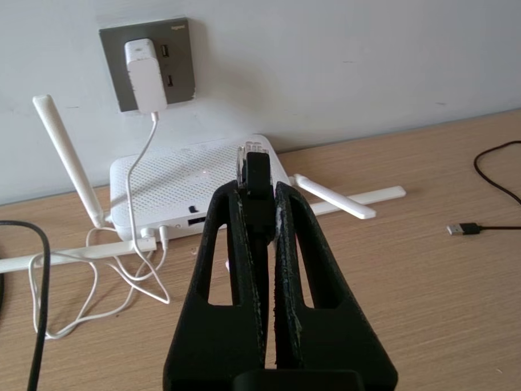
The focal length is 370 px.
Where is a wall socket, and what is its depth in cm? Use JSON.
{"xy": [167, 32], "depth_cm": 35.8}
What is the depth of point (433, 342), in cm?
31.0
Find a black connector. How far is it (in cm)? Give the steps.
Location: (466, 229)
Edges: (447, 230), (481, 228)
Size in the image = √((481 - 447)² + (230 - 228)²) = 34 px
True size ≈ 3.3 cm
Distance = focal length · true size / size in the image = 370 · 3.3 / 34 = 35.9 cm
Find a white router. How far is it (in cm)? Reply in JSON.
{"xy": [177, 177], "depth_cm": 42.7}
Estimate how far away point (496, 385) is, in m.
0.282
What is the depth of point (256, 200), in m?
0.117
